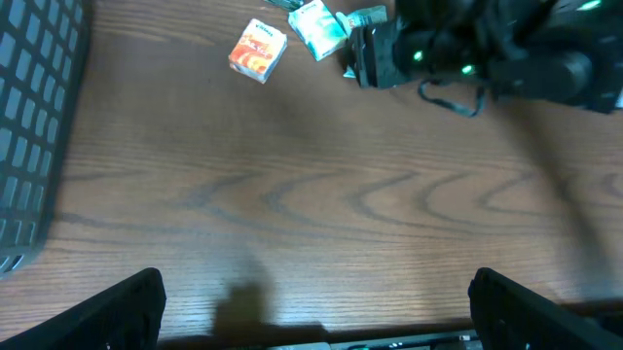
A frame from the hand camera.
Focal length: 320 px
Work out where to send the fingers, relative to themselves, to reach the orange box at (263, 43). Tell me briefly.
I'd say 6.7 centimetres left, 4.6 centimetres up and 38.5 centimetres forward.
